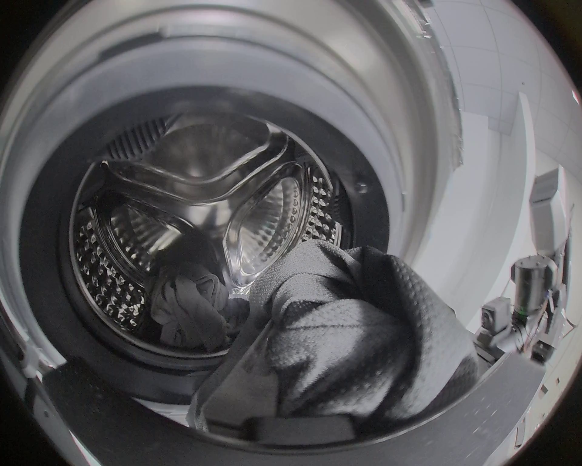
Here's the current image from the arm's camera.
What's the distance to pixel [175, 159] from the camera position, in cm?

23.9

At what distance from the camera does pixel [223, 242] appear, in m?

0.341

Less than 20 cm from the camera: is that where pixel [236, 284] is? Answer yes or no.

no

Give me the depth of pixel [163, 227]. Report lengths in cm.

27.9

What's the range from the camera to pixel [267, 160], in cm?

33.4

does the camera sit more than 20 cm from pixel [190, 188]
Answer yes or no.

yes

